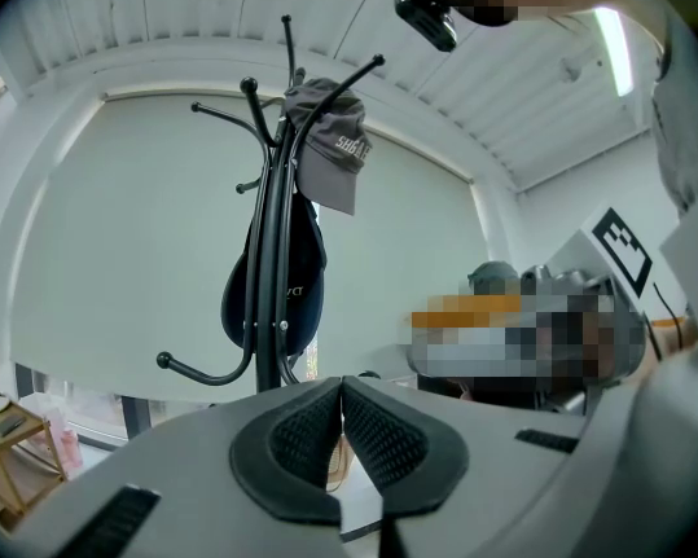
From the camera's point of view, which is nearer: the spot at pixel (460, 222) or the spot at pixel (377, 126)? the spot at pixel (377, 126)
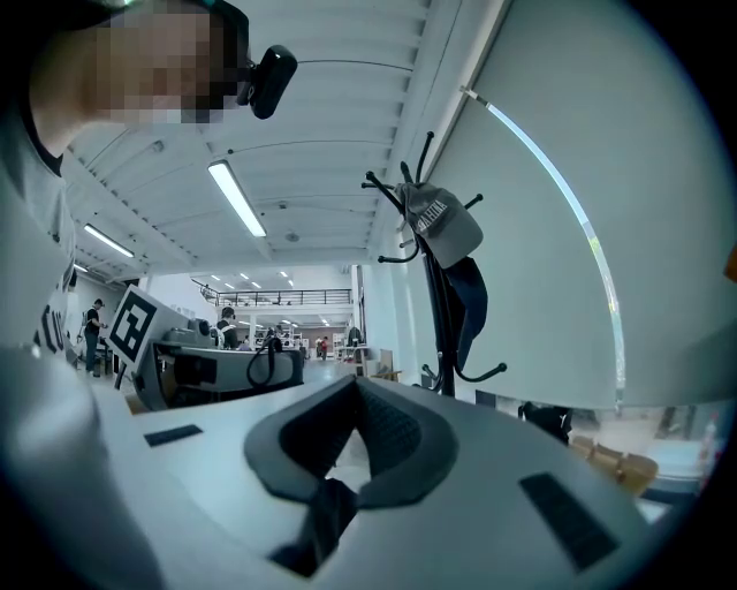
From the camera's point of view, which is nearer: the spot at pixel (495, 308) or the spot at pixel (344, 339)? the spot at pixel (495, 308)
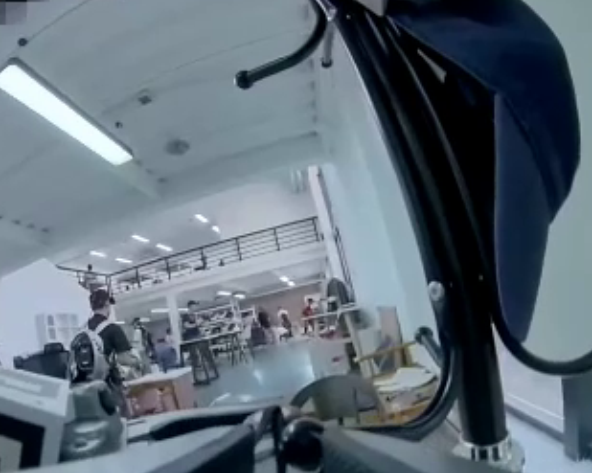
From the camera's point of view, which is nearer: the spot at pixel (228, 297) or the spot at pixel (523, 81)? the spot at pixel (523, 81)
